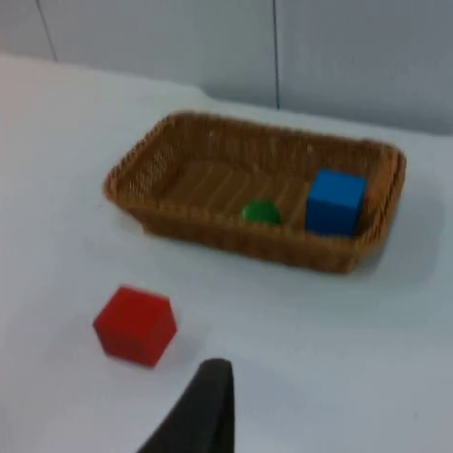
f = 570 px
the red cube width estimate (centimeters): 6.9
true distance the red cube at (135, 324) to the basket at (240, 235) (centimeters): 13.7
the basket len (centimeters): 29.8
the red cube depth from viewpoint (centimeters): 47.4
